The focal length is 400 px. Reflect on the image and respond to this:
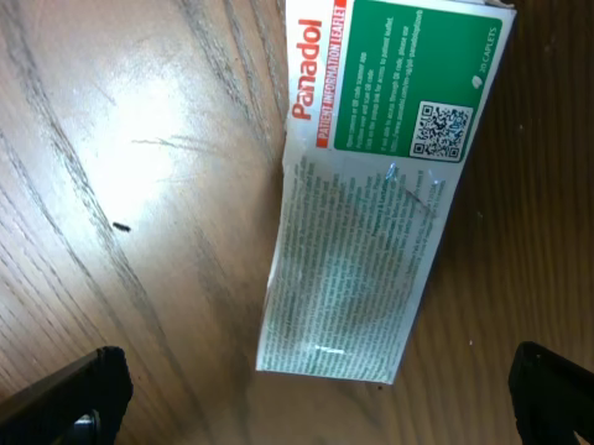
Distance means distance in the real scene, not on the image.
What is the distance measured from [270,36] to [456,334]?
133 mm

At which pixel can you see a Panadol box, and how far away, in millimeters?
[375, 198], 106 millimeters

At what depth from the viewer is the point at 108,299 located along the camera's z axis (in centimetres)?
16.5

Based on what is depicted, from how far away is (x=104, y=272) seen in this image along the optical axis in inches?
6.27

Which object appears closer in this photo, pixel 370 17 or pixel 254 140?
pixel 370 17

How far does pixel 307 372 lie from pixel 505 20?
118mm

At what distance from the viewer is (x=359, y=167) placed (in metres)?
0.102

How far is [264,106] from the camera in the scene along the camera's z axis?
0.127 m

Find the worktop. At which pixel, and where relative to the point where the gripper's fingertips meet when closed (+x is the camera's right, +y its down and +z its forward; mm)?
[60, 186], offset (-86, -47, 49)

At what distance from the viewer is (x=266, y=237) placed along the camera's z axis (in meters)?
0.148

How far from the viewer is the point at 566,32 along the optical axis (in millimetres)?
113

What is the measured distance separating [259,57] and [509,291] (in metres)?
0.125

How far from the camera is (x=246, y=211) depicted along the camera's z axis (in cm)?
14.4

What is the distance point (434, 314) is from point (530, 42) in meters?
0.101

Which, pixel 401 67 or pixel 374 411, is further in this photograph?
pixel 374 411

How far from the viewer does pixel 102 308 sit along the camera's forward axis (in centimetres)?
16.7

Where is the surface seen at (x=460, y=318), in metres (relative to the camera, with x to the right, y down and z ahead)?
(0.066, 0.039, 0.160)

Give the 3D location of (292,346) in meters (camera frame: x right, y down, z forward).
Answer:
(-0.001, 0.041, 0.132)

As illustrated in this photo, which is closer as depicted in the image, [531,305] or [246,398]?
[531,305]
